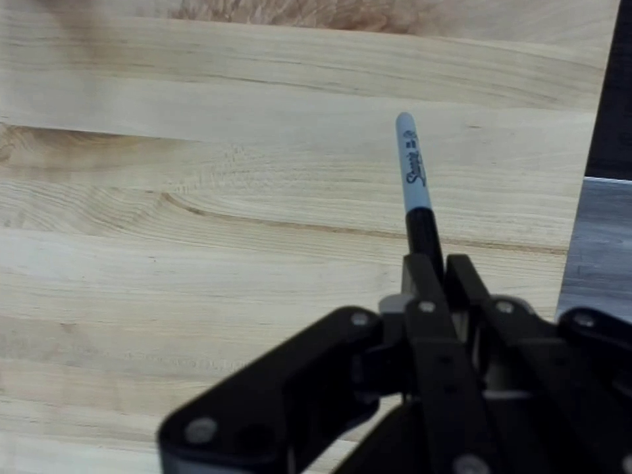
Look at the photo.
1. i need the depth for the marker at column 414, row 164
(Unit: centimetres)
Around 21.0 cm
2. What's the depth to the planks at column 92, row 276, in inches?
Around 16.9 in
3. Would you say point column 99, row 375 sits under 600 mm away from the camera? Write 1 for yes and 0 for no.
1
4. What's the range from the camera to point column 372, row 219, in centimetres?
Around 37.5 cm
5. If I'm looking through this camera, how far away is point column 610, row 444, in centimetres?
Around 7.0 cm
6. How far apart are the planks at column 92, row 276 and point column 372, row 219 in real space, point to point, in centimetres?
Around 24.6 cm
